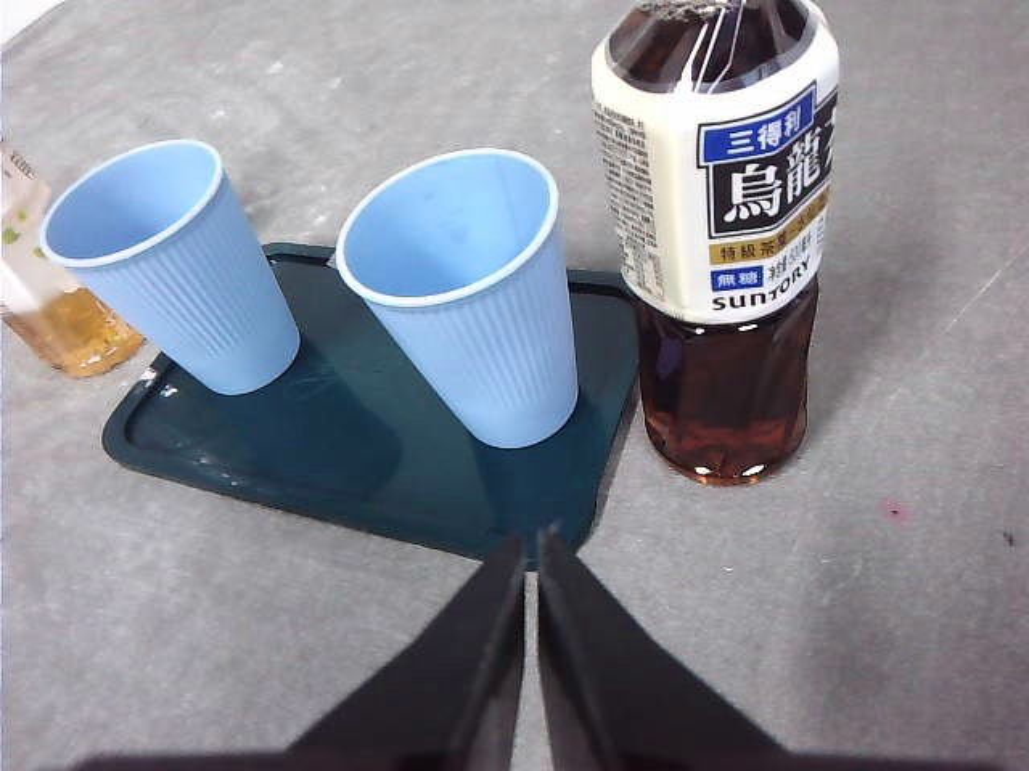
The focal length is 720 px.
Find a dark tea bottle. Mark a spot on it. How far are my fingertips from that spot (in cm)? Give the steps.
Where the fingertips would meet: at (533, 557), depth ≈ 12.3 cm
Dark tea bottle: at (713, 89), depth ≈ 16.7 cm
Forward = object depth − fingertip depth = 16.7 − 12.3 = 4.4 cm
Right of the fingertips ≈ 4.2 cm
Down from the fingertips ≈ -9.7 cm
Straight-line distance = √(forward² + right² + down²) = √(4.4² + 4.2² + (-9.7)²) = 11.4 cm
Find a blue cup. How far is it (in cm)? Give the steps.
Pixel: (155, 216)
Edges: (136, 327), (238, 203)
Size in pixels = √((238 − 136)² + (327 − 203)²) = 161 px
Physical size ≈ 7.3 cm
Distance = focal length × physical size ÷ size in pixels = 720 × 7.3 ÷ 161 = 32.6 cm
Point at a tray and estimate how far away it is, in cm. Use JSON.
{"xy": [348, 442], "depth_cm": 34.2}
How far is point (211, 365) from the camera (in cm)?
35.4
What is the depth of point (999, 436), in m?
0.28
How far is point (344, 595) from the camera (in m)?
0.30
